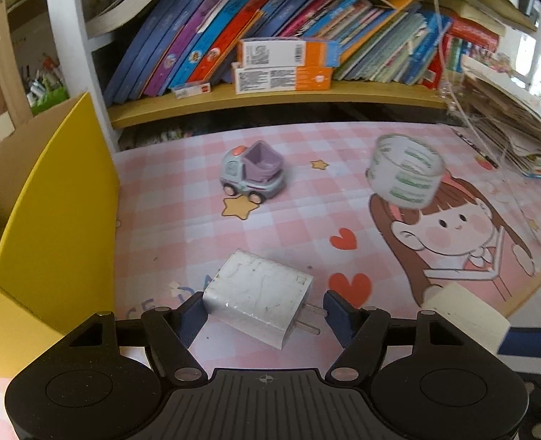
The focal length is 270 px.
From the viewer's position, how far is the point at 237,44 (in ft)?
1.103

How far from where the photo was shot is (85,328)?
0.072 m

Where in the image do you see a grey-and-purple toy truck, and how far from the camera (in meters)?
[252, 177], 0.241 meters

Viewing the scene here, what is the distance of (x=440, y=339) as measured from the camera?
0.242ft

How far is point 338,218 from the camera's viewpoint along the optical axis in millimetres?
243

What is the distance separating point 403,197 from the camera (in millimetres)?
246

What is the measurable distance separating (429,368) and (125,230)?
0.256m

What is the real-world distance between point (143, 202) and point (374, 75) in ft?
1.471

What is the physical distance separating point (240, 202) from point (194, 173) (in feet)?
0.243

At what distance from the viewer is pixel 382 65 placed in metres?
0.410

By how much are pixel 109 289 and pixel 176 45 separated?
0.351m

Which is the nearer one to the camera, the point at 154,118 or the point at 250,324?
the point at 250,324

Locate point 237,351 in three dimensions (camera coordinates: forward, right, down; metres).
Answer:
(0.159, -0.021, 0.086)

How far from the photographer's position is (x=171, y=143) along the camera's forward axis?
0.338 m

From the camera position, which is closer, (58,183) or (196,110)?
(58,183)

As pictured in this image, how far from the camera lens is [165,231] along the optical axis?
0.230 meters

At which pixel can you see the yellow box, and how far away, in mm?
[52, 217], 116 mm

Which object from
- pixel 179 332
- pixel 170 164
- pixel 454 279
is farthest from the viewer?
pixel 170 164

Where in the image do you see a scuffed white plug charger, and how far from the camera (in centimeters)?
[256,299], 13.1 centimeters

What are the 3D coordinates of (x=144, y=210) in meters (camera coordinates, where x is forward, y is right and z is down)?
(0.249, -0.127, -0.010)
